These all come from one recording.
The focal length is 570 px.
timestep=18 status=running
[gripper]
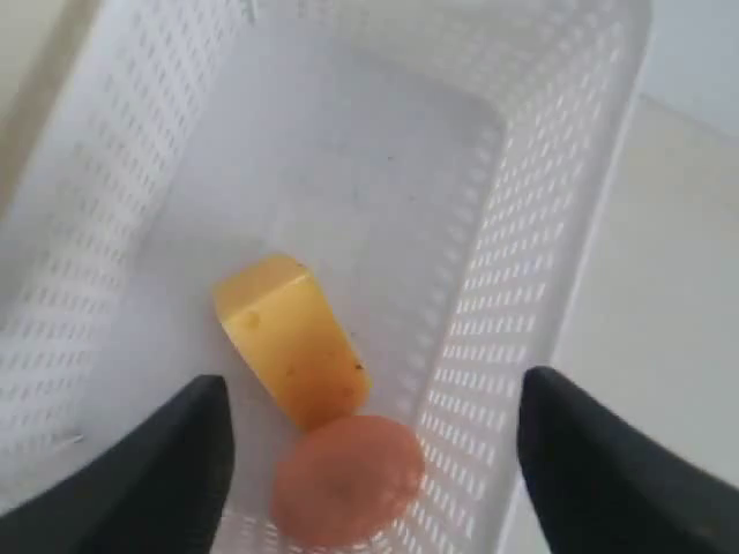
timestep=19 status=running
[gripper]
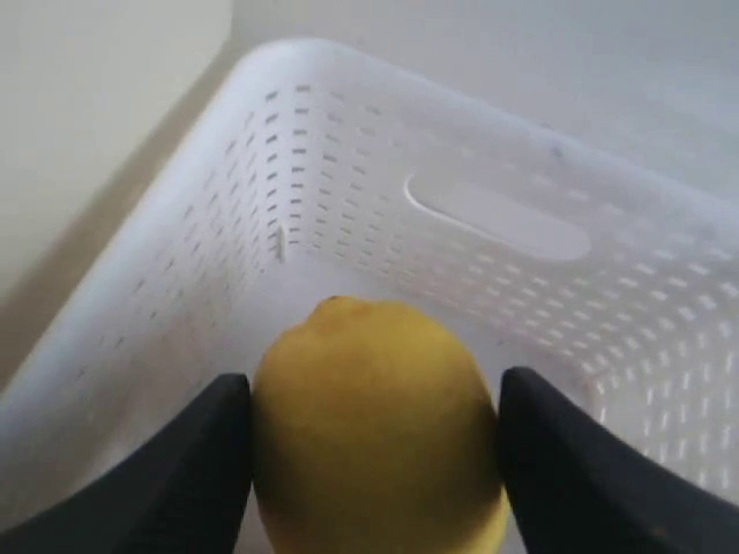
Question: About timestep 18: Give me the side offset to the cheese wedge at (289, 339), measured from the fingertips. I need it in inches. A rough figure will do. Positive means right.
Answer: -1

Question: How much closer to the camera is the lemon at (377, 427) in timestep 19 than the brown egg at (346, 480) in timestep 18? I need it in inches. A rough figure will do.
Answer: 3

